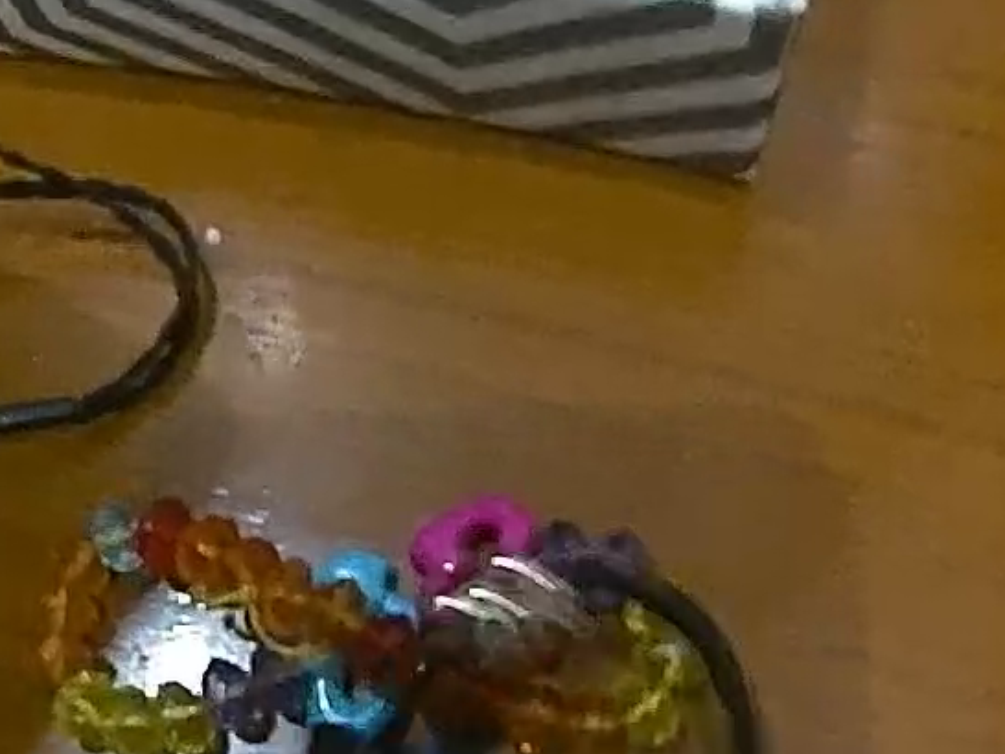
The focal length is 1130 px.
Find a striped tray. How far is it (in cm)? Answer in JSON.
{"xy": [613, 63], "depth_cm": 14.0}
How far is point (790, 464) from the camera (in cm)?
14.0
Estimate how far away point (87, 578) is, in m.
0.141
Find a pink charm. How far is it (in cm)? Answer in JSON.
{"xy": [492, 528], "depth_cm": 13.8}
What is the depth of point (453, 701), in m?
0.128
